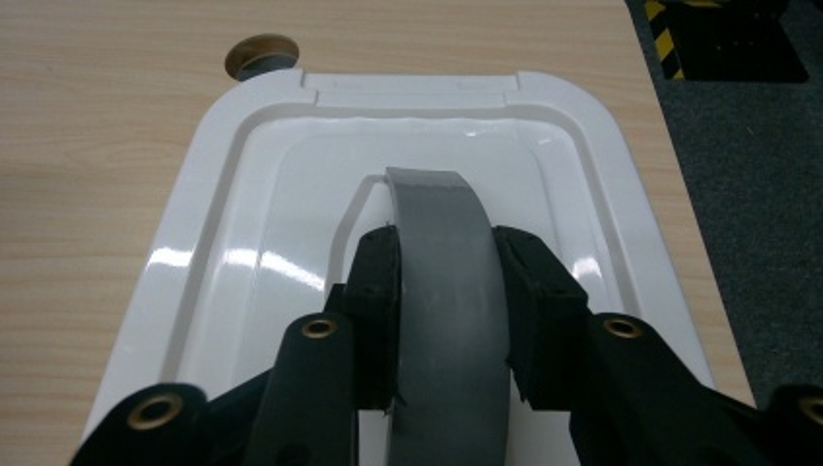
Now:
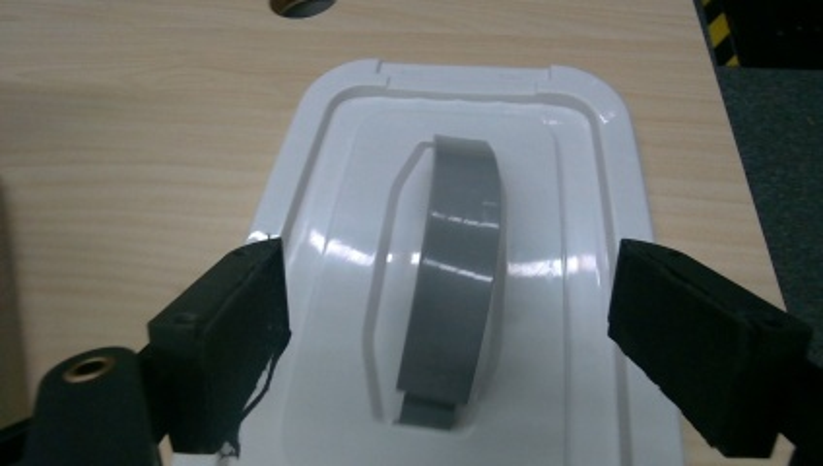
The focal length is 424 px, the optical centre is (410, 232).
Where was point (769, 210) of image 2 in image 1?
[719, 217]
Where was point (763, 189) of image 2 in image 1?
[713, 197]
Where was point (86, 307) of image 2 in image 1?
[31, 435]
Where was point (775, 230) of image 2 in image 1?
[725, 236]
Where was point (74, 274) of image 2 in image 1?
[17, 395]
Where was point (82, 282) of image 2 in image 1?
[26, 404]
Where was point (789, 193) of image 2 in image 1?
[735, 200]
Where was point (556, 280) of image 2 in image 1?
hidden
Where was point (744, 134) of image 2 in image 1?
[693, 145]
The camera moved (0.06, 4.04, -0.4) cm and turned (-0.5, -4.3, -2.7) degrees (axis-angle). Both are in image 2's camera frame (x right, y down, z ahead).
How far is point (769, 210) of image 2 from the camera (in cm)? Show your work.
In image 1: (719, 217)
Lens distortion: small
Corrected for the turn = (719, 217) rotated by (0.5, 4.3, 2.7) degrees = (771, 229)
Disparity in y = 229 - 210 = 19 px
Pixels from centre = 229 - 232 = -3 px
Depth = (focal length × move down - pixels from centre × move ahead) / disparity = (424 × 4.04 - (-3) × (-0.4)) / 19 = (1712.96 - 1.2) / 19 = 1711.76 / 19 = 90.1 cm
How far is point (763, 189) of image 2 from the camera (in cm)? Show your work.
In image 1: (713, 197)
Lens distortion: small
Corrected for the turn = (713, 197) rotated by (0.5, 4.3, 2.7) degrees = (766, 207)
Disparity in y = 207 - 189 = 18 px
Pixels from centre = 207 - 232 = -25 px
Depth = (focal length × move down - pixels from centre × move ahead) / disparity = (424 × 4.04 - (-25) × (-0.4)) / 18 = (1712.96 - 10) / 18 = 1702.96 / 18 = 94.6 cm
